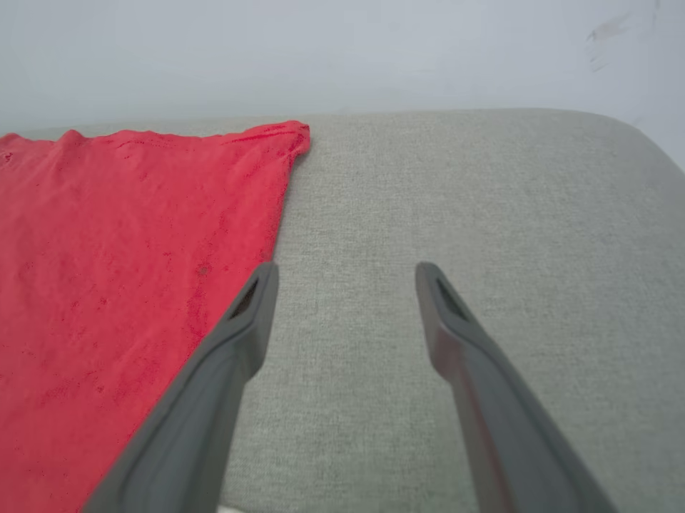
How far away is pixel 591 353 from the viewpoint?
0.193 meters

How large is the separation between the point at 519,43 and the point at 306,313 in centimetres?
47.8

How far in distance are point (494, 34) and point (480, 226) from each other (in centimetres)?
35.1

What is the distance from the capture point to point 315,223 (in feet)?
0.839

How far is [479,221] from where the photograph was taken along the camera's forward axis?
9.94 inches

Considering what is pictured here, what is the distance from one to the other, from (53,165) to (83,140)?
0.151 ft

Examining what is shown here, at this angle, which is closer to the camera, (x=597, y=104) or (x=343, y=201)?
(x=343, y=201)

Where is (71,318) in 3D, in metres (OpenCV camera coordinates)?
(-0.170, 0.039, 0.215)

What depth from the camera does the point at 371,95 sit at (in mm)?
521

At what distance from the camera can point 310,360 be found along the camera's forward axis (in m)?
0.194

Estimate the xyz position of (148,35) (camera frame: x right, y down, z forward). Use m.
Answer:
(-0.268, -0.305, 0.466)

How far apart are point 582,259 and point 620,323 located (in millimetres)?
47

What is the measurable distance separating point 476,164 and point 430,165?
0.039 meters

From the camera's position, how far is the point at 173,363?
19.4cm

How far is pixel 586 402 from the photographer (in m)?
0.178

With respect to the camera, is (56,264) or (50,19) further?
(50,19)

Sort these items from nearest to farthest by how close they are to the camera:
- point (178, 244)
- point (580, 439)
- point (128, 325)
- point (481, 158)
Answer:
point (580, 439)
point (128, 325)
point (178, 244)
point (481, 158)

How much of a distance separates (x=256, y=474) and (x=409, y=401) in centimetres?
8.2

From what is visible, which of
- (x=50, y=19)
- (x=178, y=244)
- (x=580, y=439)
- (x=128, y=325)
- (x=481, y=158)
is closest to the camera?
(x=580, y=439)

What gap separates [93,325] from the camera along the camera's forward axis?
0.211 meters

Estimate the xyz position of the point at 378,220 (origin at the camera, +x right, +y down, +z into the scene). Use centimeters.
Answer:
(2.6, -2.7, 25.5)

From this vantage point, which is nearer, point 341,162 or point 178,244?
point 178,244

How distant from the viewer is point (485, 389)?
6.8 centimetres
